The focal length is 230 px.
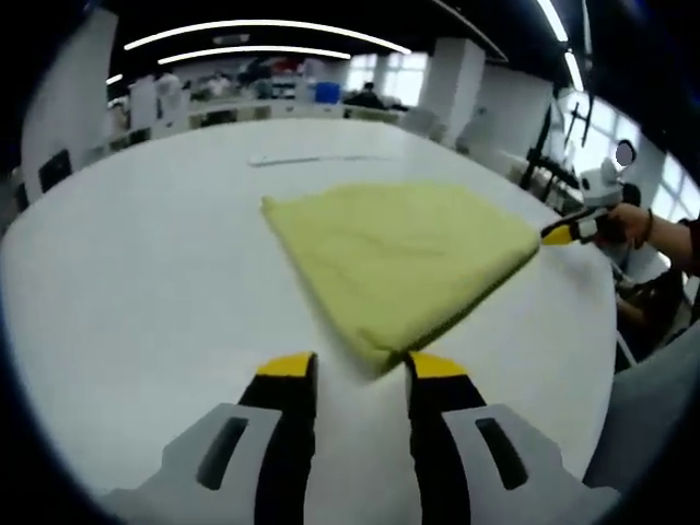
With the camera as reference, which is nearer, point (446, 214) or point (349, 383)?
point (349, 383)

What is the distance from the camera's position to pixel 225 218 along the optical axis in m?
0.215

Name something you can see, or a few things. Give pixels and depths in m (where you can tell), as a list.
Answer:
- cloth [481,238]: 0.253 m
- white round-edged table [131,286]

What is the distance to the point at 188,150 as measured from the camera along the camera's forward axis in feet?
1.346

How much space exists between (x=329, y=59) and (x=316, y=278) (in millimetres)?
6669

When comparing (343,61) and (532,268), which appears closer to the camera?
(532,268)

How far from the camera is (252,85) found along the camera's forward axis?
397.2 centimetres

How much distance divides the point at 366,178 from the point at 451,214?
0.142 m

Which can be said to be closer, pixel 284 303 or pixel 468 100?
pixel 284 303

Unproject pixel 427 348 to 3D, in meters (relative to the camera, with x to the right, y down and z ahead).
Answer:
(0.044, 0.060, 0.139)

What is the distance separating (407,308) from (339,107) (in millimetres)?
2518

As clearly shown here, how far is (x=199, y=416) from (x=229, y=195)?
0.251 metres

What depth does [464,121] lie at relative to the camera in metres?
3.566

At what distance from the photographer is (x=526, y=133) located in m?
3.046

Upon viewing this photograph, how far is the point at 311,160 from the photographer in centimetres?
39.1

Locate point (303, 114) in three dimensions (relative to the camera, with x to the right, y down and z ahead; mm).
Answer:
(-539, -1386, 1918)

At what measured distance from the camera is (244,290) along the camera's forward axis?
151 mm

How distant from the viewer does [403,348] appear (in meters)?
0.129
